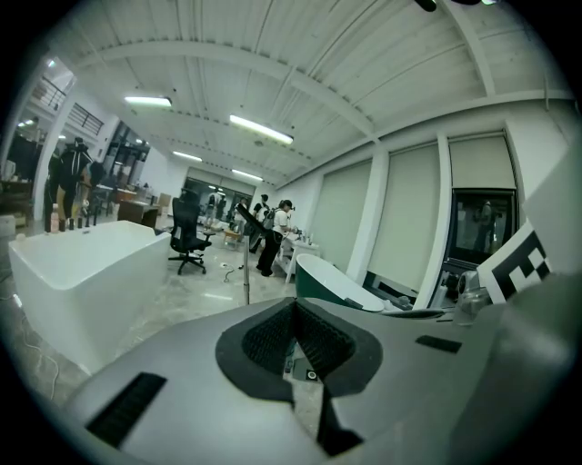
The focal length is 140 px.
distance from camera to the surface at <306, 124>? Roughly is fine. ~2.2 m
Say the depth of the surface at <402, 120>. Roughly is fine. ~1.3 m
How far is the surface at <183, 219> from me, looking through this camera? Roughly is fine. ~1.5 m
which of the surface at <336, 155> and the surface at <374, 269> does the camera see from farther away the surface at <336, 155>
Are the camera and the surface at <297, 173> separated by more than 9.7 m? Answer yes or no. no
